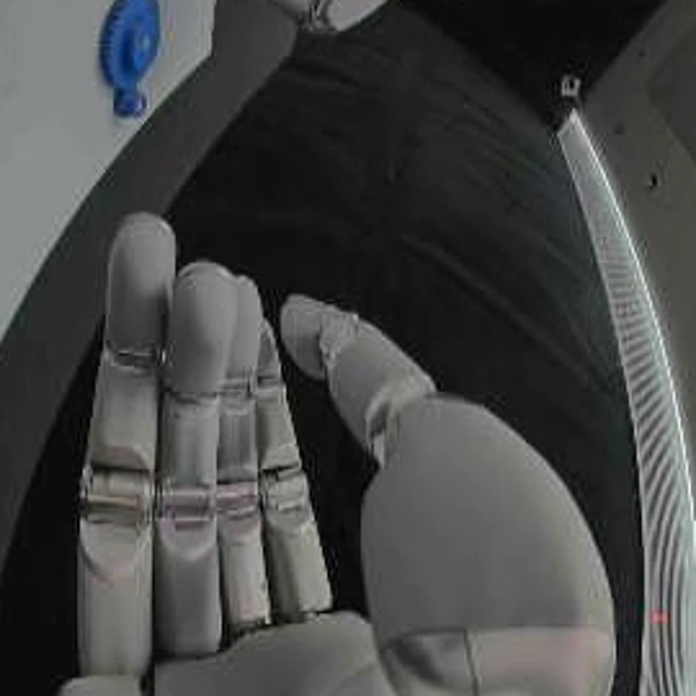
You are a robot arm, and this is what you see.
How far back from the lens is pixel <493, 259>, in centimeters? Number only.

135.9

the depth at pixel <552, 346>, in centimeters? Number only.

129.3

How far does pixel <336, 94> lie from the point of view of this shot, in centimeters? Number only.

147.4

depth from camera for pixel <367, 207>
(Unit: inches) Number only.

46.9

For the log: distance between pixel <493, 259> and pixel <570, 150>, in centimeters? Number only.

211.9

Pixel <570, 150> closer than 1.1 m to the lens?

no

